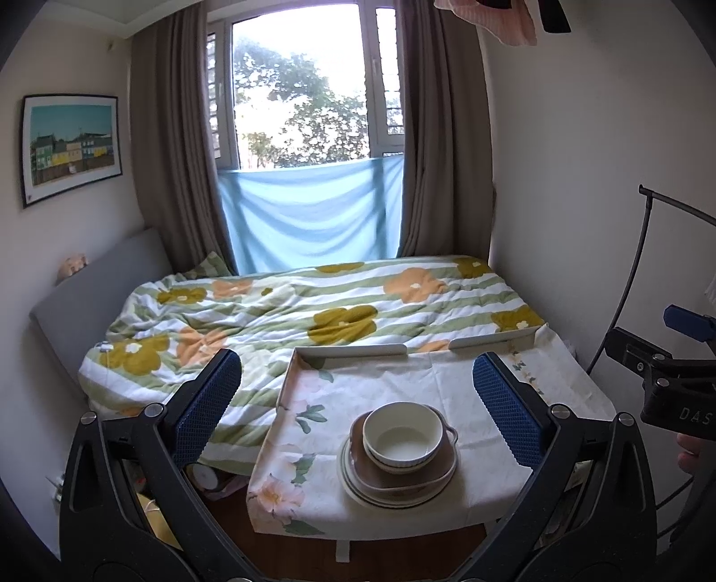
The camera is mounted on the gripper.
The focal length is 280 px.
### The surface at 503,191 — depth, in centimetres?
Somewhere near 132.9 centimetres.

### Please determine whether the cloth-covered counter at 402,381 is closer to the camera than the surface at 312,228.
yes

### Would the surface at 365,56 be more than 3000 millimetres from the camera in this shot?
no

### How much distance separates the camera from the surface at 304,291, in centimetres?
The depth is 130.8 centimetres.

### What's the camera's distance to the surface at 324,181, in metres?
Estimated at 1.627 metres.

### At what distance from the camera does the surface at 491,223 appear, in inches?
Roughly 59.8 inches.

